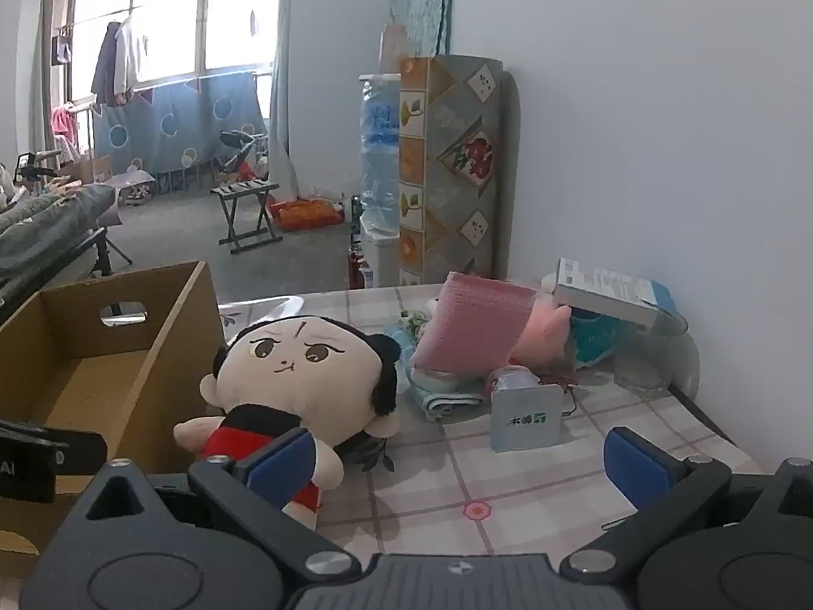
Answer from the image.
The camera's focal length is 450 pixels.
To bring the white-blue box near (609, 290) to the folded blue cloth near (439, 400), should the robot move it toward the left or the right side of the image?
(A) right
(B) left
B
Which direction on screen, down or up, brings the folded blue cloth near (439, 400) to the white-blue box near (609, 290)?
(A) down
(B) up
B
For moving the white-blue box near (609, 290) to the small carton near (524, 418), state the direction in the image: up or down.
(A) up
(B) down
B
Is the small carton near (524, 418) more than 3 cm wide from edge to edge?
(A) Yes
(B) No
A
